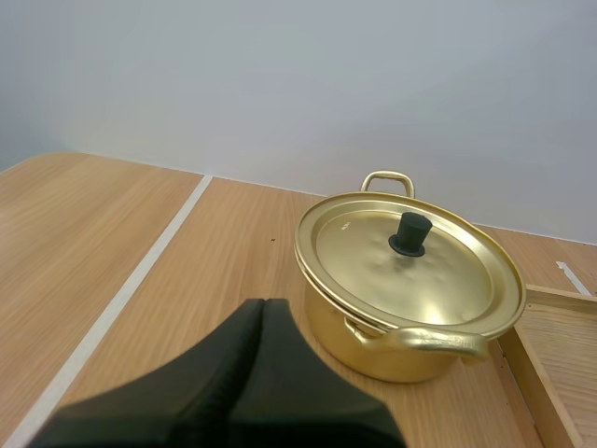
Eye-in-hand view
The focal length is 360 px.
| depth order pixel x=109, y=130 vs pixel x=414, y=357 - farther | Pixel x=109, y=130. |
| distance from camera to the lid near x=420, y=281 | 24.3cm. |
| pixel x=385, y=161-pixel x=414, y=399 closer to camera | Pixel x=414, y=399. |
